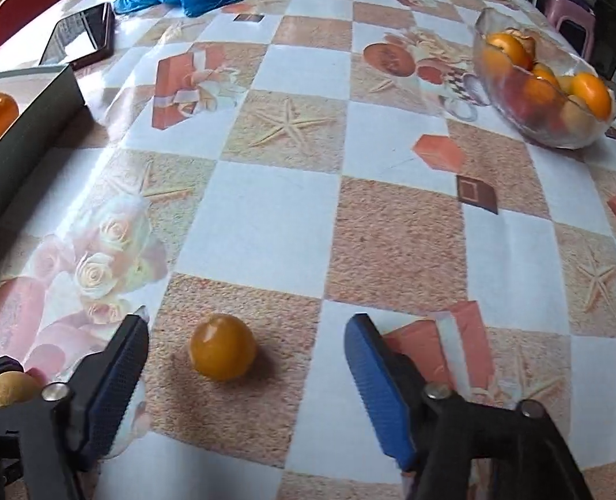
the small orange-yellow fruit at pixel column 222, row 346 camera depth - 4.3 inches
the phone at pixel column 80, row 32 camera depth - 10.2 inches
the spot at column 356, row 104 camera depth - 8.1 inches
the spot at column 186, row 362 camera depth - 4.9 inches
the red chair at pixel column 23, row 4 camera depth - 21.7 inches
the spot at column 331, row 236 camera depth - 6.1 inches
